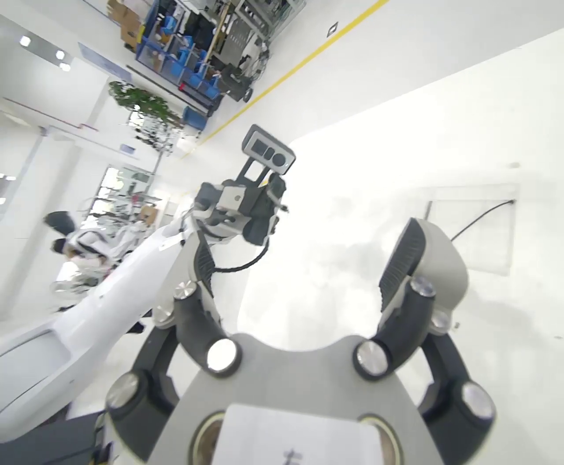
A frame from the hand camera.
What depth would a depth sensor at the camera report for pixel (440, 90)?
Roughly 34.1 centimetres.
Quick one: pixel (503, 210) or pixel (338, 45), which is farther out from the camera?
That would be pixel (338, 45).
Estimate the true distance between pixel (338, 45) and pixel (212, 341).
Roughly 252.2 centimetres in a straight line.
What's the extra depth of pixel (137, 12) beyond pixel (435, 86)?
308.1 centimetres more distance.
